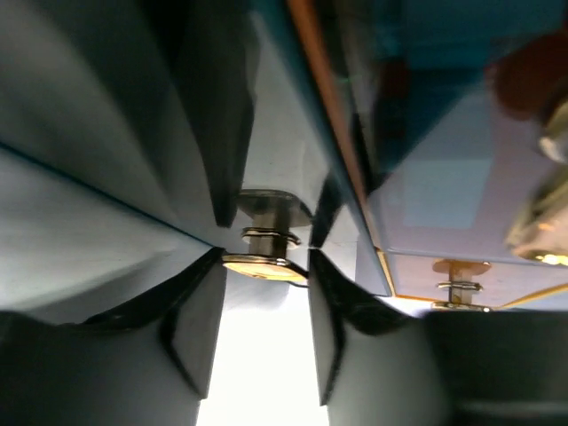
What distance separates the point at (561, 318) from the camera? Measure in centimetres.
It's 3.4 centimetres away.

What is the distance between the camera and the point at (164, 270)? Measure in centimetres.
I'd estimate 14.6 centimetres.

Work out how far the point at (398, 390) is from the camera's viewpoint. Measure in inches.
Maybe 1.8 inches.

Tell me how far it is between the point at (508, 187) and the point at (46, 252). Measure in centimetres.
Roughly 11.7 centimetres in a straight line.

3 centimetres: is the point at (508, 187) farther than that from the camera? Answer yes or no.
yes

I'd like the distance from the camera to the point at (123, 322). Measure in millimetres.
Depth: 71 millimetres.

